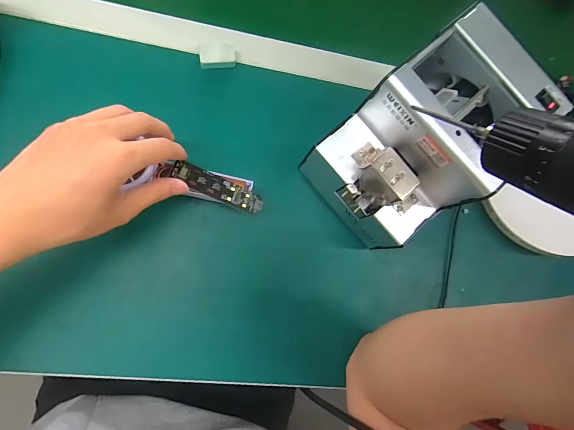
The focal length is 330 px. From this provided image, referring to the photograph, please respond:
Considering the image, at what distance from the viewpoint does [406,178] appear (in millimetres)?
293

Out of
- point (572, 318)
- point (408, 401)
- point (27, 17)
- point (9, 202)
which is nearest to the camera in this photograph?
point (572, 318)

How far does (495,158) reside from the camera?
14.8 centimetres

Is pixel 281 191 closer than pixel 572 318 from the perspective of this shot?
No

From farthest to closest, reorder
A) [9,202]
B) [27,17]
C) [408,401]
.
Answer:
[27,17]
[408,401]
[9,202]

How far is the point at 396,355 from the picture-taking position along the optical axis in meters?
0.244

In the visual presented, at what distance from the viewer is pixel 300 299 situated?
15.07 inches

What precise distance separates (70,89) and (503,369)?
0.447 meters

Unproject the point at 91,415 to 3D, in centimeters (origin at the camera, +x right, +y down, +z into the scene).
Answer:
(-18.8, 19.3, 33.0)

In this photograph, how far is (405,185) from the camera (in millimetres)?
292

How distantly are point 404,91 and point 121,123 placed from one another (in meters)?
0.219

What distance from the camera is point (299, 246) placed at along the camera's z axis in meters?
0.387

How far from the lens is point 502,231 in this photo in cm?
40.9

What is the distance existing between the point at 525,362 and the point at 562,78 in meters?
0.516

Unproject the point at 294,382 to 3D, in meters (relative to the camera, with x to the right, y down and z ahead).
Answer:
(0.008, 0.175, 0.358)

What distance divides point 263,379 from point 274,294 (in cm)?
8.6

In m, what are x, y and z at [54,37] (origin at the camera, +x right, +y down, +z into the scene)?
(-0.254, -0.194, 0.357)

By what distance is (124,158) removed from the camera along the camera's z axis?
241 millimetres

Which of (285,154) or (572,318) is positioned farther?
(285,154)

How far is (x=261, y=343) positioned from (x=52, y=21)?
1.366 ft

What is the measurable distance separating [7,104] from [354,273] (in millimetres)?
408

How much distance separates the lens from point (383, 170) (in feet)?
0.954

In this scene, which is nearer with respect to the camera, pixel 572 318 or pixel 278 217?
pixel 572 318
